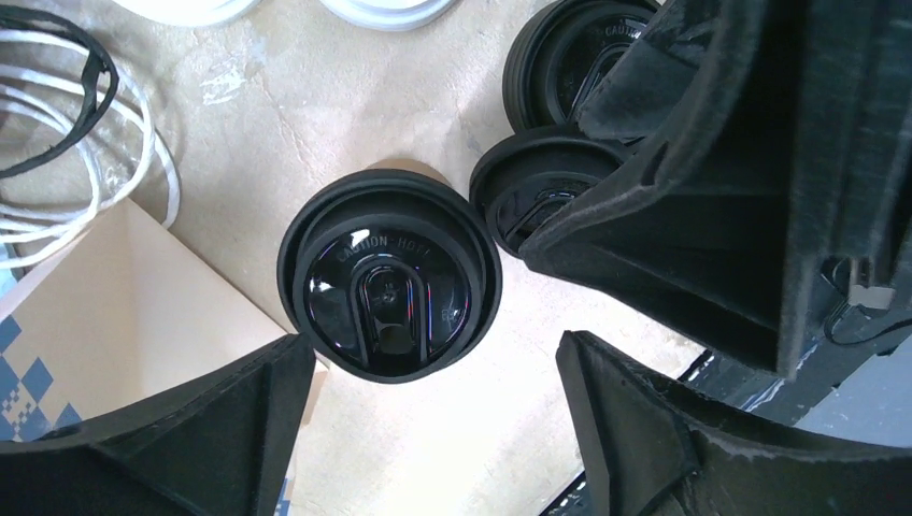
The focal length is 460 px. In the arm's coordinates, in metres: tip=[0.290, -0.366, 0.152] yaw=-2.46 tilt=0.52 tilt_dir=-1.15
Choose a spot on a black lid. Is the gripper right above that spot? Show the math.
Black lid: at (390, 262)
Spot straight below the gripper: (432, 309)
Error right in the picture ~ -0.014 m
Error up in the picture ~ 0.019 m
Picture right, in the arm's axes = (cos(yaw), sin(yaw)) = (cos(-2.46), sin(-2.46)) = (-0.777, -0.630)
Picture up, in the arm's axes = (-sin(yaw), cos(yaw)) = (0.630, -0.777)
Move = error right * picture right + error up * picture up = -0.014 * (-0.777, -0.630) + 0.019 * (0.630, -0.777) = (0.023, -0.006) m
New position = tip + move = (0.290, -0.366) + (0.023, -0.006) = (0.313, -0.372) m
Distance to move = sqrt(0.023**2 + (-0.006)**2) = 0.024 m
Lined up (within 0.02 m)? 0.024 >= 0.02, so no
